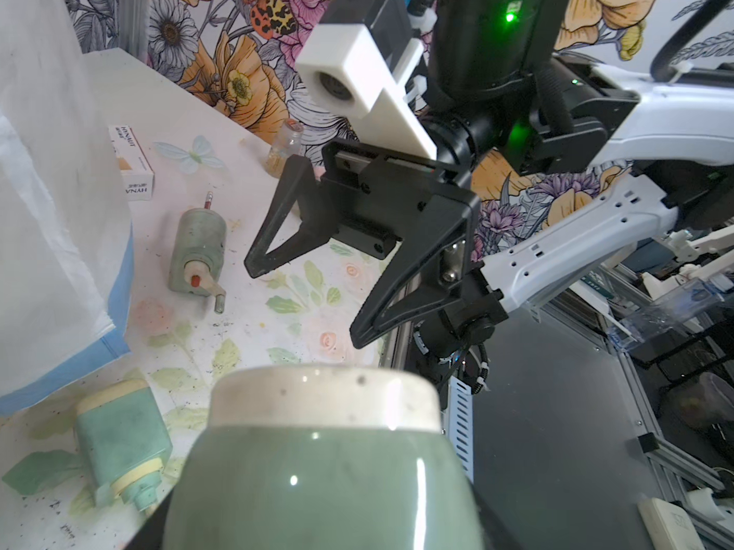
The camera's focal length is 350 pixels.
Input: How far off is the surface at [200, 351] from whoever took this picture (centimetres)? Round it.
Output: 39 centimetres
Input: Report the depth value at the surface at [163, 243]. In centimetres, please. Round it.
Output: 45 centimetres
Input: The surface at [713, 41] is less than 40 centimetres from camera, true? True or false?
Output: False
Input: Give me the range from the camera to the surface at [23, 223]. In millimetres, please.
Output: 144 millimetres
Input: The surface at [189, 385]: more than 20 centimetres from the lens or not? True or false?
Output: True
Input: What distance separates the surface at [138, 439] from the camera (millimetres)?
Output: 243 millimetres
